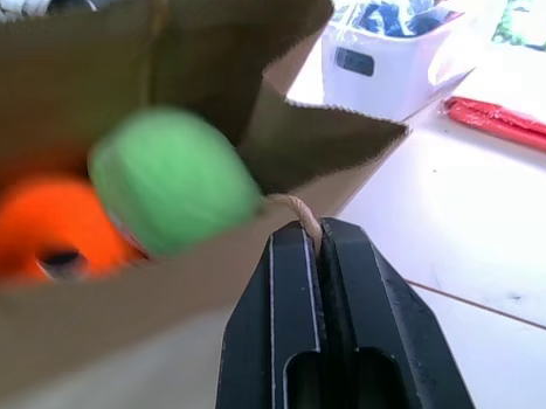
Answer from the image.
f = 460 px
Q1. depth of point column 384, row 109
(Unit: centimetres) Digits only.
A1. 41.3

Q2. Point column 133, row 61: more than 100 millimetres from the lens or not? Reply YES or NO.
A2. YES.

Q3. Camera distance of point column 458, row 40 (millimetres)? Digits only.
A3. 451

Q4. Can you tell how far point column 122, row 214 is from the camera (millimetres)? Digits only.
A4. 192

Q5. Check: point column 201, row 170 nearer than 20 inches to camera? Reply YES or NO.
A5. YES.

